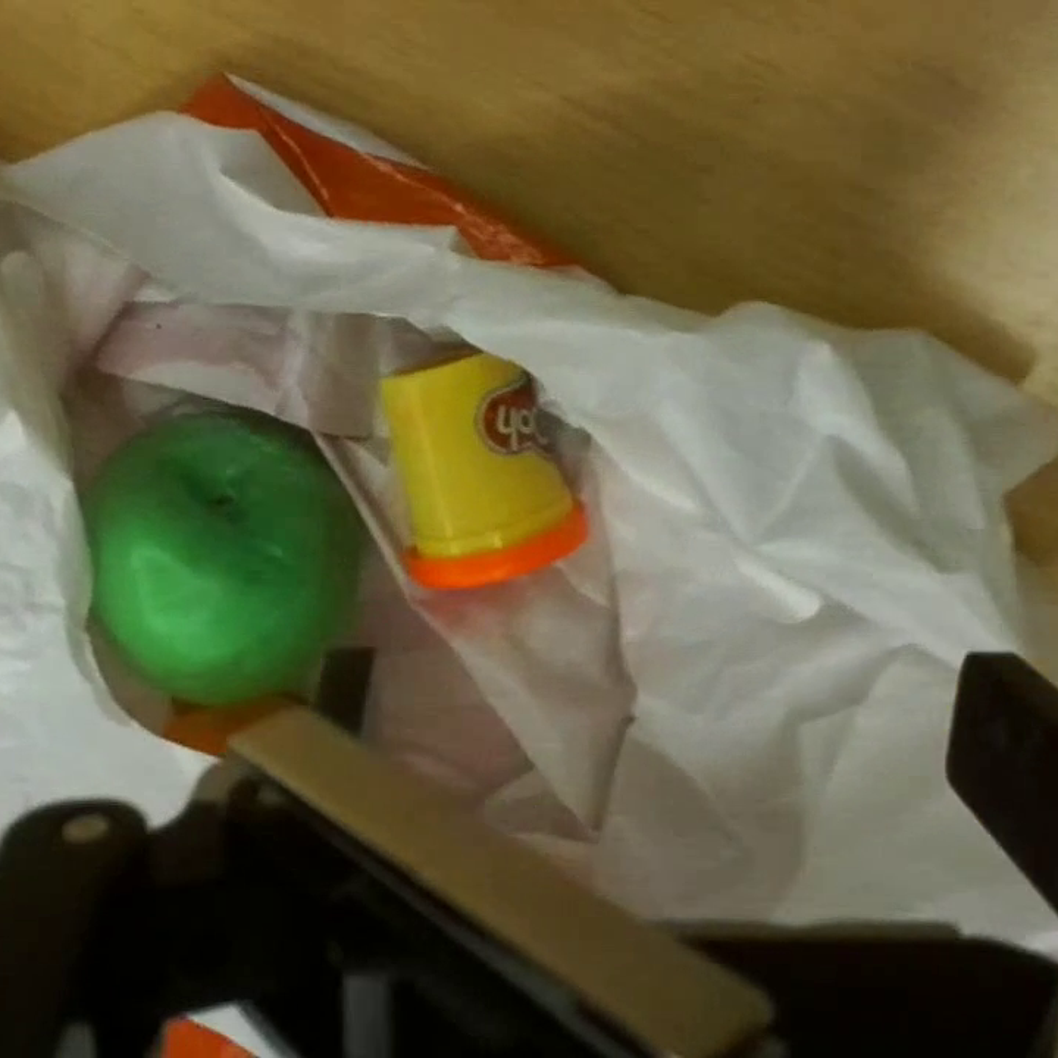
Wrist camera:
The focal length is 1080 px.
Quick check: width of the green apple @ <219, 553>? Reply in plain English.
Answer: Maybe 7.3 cm.
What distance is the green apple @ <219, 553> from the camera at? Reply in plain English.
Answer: Approximately 27.8 cm.
